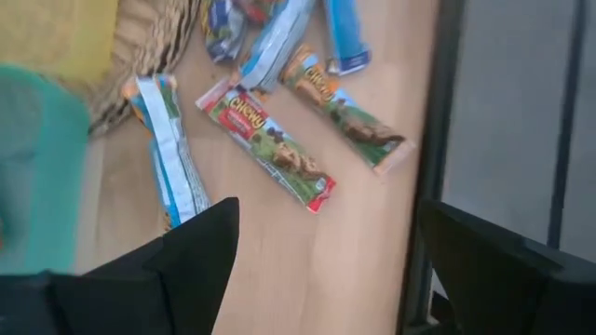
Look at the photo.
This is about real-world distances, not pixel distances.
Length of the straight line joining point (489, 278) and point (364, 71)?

Somewhere around 25.7 centimetres.

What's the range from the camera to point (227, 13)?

24.6 centimetres, roughly.

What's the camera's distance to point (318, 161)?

28.7 centimetres or so.

